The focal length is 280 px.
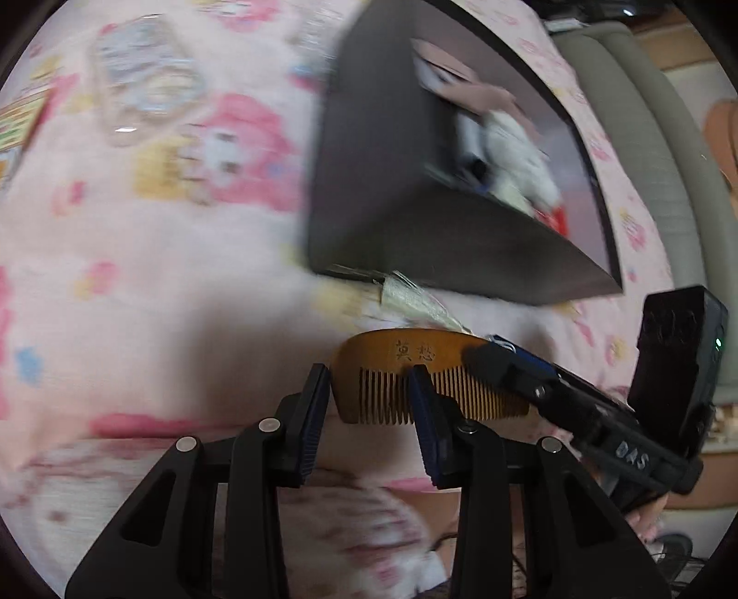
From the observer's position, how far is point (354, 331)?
0.156 meters

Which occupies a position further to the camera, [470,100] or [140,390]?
[470,100]

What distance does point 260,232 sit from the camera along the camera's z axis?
5.53 inches

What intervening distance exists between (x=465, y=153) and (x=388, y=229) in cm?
13.5

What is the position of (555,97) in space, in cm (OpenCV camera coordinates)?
(23.8, -25.9, 22.9)

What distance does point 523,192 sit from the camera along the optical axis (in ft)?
0.669

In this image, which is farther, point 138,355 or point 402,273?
point 402,273

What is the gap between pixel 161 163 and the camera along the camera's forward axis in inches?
4.47

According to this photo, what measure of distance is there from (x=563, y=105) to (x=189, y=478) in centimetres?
83.1

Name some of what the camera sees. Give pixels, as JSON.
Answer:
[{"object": "clear glossy pouch", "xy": [138, 82]}]

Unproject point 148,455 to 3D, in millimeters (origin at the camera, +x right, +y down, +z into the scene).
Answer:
(-108, 76, 93)

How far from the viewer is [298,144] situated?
159 millimetres

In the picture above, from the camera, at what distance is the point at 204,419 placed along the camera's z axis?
0.381ft

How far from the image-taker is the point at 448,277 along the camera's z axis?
0.169 metres

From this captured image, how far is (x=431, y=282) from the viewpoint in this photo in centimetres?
17.8

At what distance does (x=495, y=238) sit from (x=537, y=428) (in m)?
0.176

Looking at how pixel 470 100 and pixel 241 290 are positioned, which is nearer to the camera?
pixel 241 290

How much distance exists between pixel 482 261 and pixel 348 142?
0.312ft
